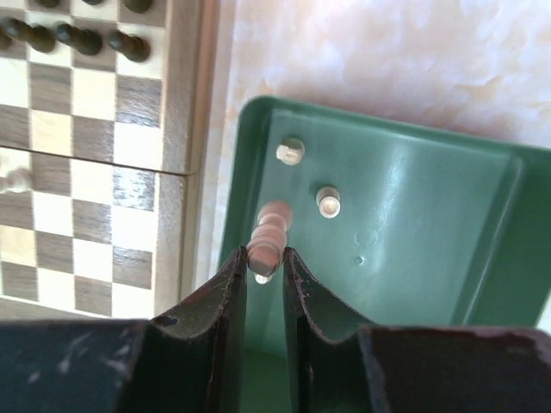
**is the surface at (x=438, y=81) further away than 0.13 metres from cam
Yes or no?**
Yes.

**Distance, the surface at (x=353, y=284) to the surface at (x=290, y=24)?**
Roughly 0.185 metres.

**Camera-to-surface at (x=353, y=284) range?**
Roughly 0.252 metres.

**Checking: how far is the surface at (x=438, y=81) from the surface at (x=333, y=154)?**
Roughly 0.080 metres.

